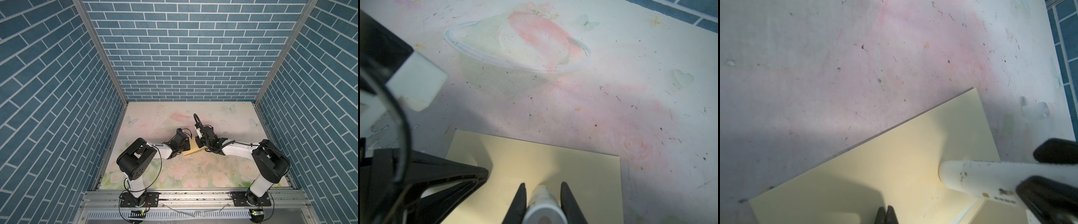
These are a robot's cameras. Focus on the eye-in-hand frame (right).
Input: depth of the spot at 971,47
Answer in inches. Leave out the unit.
Output: 8.2
Input: depth of the spot at 996,76
Answer in inches. Leave out the unit.
Output: 9.2
Input: depth of the white stick at 973,178
Answer in inches. Leave out the unit.
Output: 4.1
Input: depth of the spot at 830,200
Answer in inches. Leave out the unit.
Output: 3.0
Input: depth of the spot at 751,92
Answer in inches. Leave out the unit.
Output: 2.8
